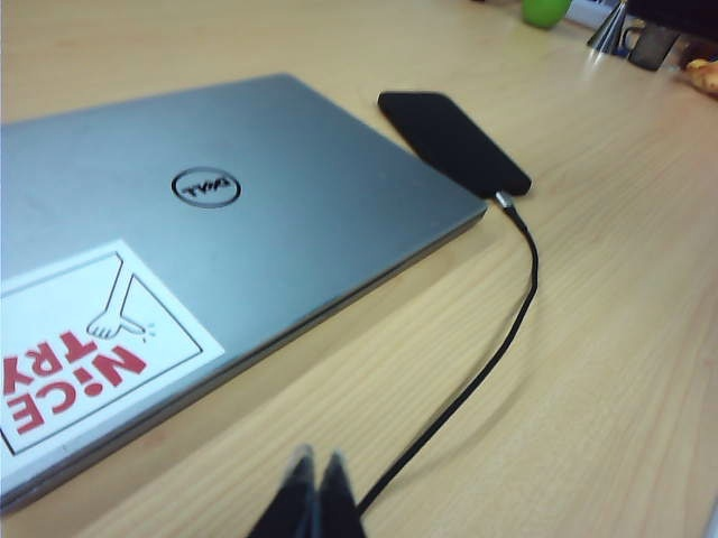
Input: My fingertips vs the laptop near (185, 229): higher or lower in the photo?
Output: lower
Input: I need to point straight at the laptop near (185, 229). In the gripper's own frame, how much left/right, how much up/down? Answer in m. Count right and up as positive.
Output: (-0.094, -0.038)
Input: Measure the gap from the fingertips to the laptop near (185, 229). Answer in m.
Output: 0.218
